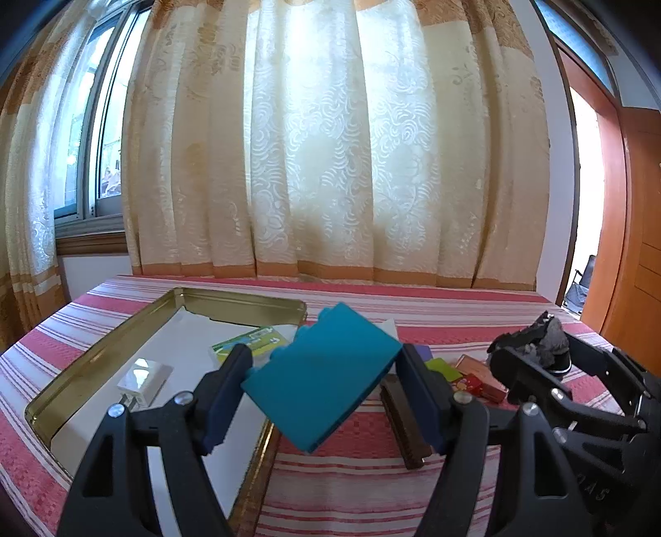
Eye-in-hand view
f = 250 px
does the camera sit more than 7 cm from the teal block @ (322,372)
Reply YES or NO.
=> YES
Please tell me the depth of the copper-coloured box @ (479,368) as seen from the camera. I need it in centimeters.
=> 24.0 cm, roughly.
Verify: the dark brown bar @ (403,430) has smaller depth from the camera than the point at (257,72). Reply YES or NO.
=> YES
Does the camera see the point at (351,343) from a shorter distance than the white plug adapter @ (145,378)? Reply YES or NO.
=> YES
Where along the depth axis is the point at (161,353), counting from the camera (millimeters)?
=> Around 242 mm.
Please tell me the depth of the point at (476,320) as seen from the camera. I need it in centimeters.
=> Looks like 38.9 cm.
